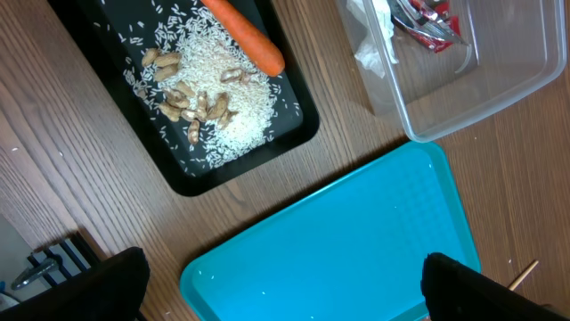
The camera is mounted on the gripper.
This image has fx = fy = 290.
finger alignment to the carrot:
2.8cm left, 4.4cm up.
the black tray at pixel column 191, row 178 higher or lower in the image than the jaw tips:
Higher.
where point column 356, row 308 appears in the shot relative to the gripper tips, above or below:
Below.
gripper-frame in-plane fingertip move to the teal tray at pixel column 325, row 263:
5.9cm right, 25.5cm down.
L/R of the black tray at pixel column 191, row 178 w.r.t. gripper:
Left.
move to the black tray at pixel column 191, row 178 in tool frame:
11.8cm left, 10.5cm down, 24.2cm forward.
